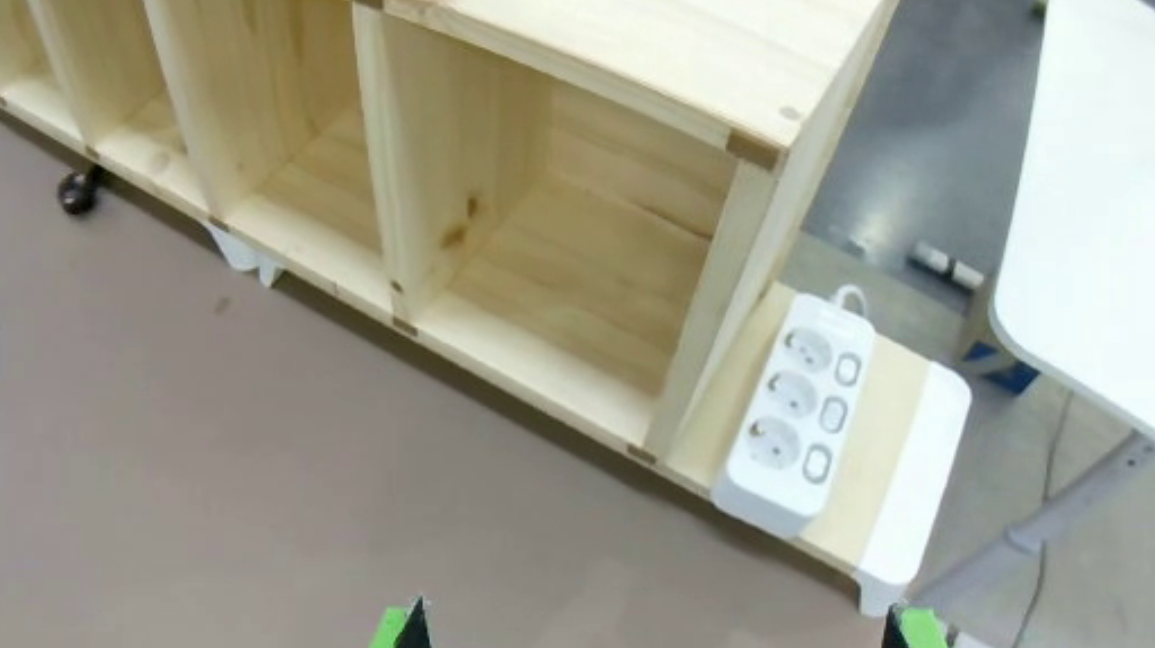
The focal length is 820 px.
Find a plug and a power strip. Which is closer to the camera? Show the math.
Plug: pixel (73, 190), depth ≈ 63.4 cm
Power strip: pixel (796, 409), depth ≈ 54.3 cm
Compare the depths: 54.3 < 63.4
Closer: power strip
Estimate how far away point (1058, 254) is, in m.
0.840
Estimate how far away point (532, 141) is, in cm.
58.9
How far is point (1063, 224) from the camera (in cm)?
87.1
